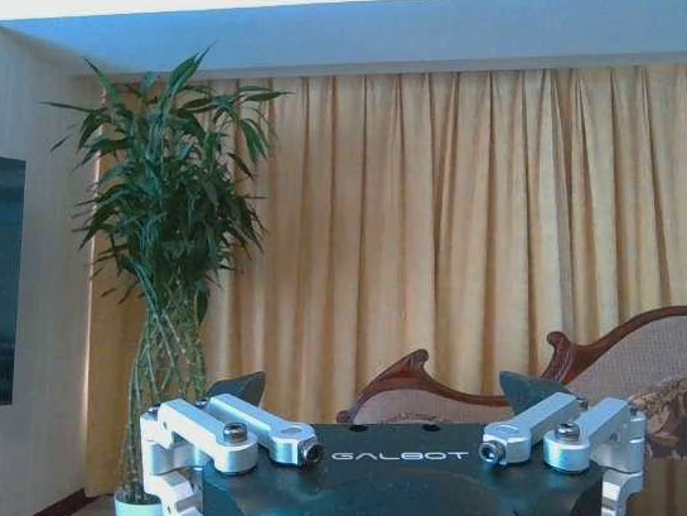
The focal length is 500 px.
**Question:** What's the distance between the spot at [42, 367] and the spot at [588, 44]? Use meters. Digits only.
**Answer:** 3.04

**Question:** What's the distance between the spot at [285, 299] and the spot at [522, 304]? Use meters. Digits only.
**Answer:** 1.24

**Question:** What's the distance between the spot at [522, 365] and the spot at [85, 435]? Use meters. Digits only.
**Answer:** 2.37

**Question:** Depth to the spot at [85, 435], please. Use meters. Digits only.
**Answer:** 2.73

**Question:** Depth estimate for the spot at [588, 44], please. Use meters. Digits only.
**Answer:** 2.28

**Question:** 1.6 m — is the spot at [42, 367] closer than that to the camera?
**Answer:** no

